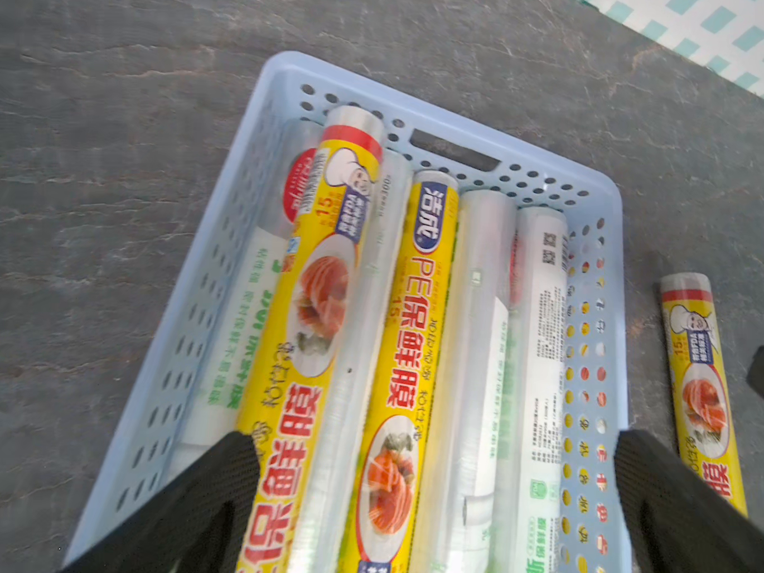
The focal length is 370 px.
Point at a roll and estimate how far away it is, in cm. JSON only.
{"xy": [449, 554], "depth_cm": 20.8}
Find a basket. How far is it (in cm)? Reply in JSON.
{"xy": [442, 140], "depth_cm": 26.0}
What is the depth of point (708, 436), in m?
0.30
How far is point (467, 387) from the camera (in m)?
0.24
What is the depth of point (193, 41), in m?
0.29
